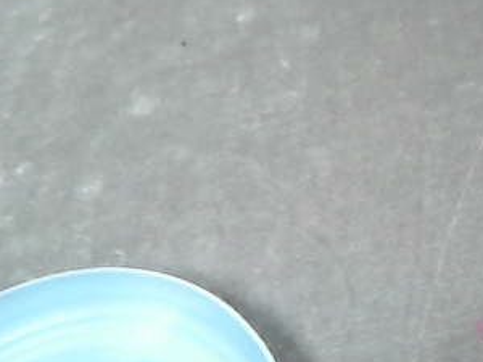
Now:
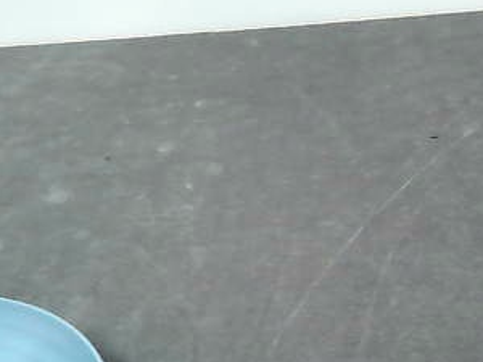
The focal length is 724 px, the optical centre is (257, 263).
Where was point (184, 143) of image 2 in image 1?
[265, 5]
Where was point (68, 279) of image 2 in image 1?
[184, 214]
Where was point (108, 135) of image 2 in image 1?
[176, 11]
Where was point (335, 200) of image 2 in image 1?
[467, 51]
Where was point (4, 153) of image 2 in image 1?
[69, 58]
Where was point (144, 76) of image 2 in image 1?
out of view
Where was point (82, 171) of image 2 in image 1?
[160, 66]
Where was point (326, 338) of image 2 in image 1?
out of view
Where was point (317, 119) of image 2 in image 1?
out of view
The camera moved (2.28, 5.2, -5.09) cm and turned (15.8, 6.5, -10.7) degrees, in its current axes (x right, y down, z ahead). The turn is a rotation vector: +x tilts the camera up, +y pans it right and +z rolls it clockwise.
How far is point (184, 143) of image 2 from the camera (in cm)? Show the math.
In image 1: (265, 5)
Lens distortion: small
Corrected for the turn = (265, 5) rotated by (-15.8, -6.5, 10.7) degrees = (212, 212)
Disparity in y = 212 - 143 = 69 px
Pixels from centre = 212 - 263 = -51 px
Depth = (focal length × move down - pixels from centre × move ahead) / disparity = (724 × 5.2 - (-51) × (-5.09)) / 69 = (3764.8 - 259.59) / 69 = 3505.21 / 69 = 50.8 cm
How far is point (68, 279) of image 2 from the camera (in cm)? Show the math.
In image 1: (184, 214)
Lens distortion: small
Corrected for the turn = (184, 214) rotated by (-15.8, -6.5, 10.7) degrees = (89, 395)
Disparity in y = 395 - 279 = 116 px
Pixels from centre = 395 - 263 = 132 px
Depth = (focal length × move down - pixels from centre × move ahead) / disparity = (724 × 5.2 - 132 × (-5.09)) / 116 = (3764.8 - (-671.88)) / 116 = 4436.68 / 116 = 38.2 cm
